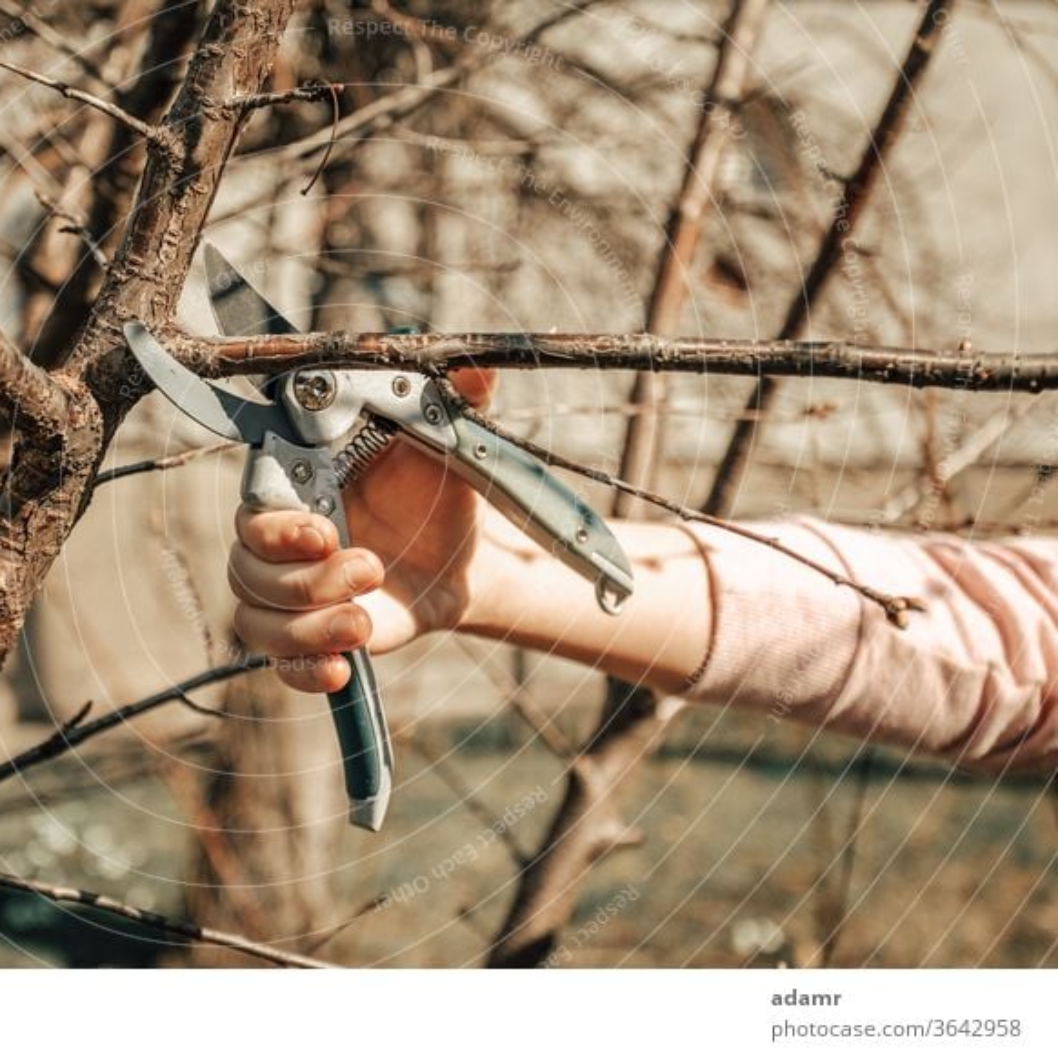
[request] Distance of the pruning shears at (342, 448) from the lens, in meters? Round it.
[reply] 0.76
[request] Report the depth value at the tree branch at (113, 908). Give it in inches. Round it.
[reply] 30
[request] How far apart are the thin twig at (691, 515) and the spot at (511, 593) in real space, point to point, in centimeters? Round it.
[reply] 22
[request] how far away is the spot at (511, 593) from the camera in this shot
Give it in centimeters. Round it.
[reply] 87
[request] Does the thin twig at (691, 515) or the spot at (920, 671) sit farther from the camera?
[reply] spot at (920, 671)
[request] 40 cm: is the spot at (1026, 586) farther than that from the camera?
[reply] yes
